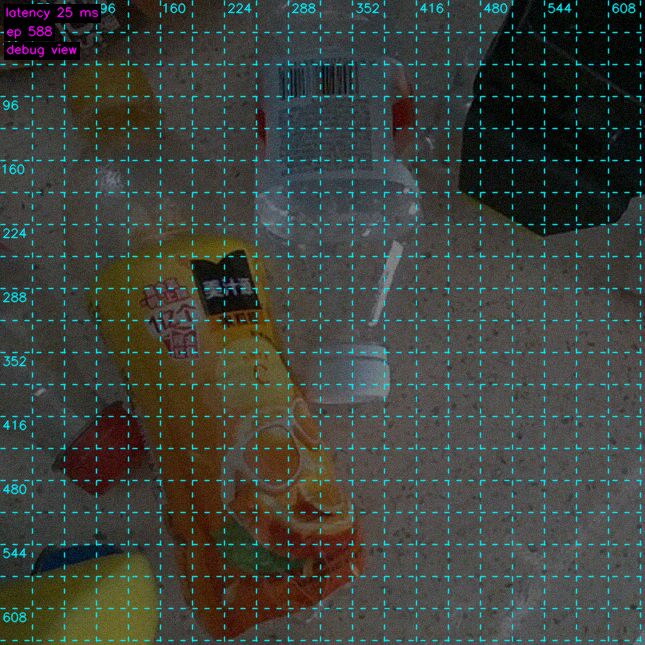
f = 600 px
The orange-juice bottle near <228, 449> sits 7 inches from the camera.
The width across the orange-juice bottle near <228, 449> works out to 2 inches.
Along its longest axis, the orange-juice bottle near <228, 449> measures 8 inches.
